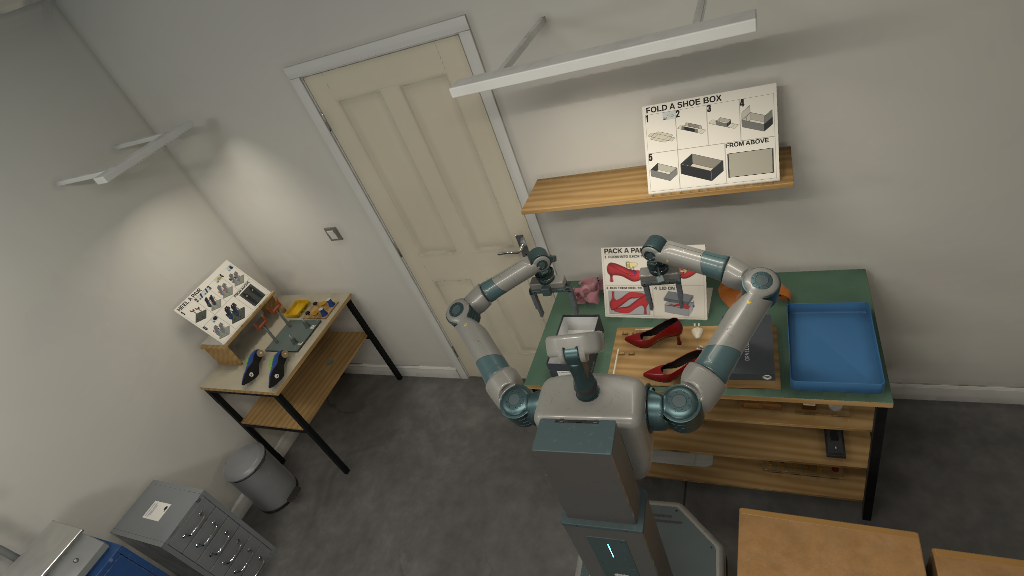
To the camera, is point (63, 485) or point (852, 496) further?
point (63, 485)

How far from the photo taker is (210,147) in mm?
2804

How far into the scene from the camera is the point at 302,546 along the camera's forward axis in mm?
2936

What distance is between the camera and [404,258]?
9.594ft

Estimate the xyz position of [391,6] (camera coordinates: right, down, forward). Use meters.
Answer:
(-0.443, -1.035, 1.996)

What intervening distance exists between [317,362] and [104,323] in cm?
111.8

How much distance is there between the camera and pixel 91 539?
2170 millimetres

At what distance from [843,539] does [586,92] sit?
1.672 m

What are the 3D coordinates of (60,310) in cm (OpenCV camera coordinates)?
(-204.0, 10.2, 245.3)

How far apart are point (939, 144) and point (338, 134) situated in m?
2.303

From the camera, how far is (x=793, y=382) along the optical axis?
1779 mm

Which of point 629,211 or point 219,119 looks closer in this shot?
point 629,211

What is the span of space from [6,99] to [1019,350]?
4291 mm

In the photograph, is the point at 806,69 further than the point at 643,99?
No

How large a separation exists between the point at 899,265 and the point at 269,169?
112.43 inches

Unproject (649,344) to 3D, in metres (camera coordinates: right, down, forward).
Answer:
(0.536, 0.220, 2.116)

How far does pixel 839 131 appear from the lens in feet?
5.937

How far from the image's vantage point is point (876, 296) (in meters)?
2.188

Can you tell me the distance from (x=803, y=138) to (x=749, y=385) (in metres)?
0.867

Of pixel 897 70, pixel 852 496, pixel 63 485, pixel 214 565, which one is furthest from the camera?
pixel 214 565

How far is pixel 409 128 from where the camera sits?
234.1 centimetres

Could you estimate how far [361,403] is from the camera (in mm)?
3653

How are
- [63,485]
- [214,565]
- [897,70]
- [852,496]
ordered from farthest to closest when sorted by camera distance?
1. [214,565]
2. [63,485]
3. [852,496]
4. [897,70]
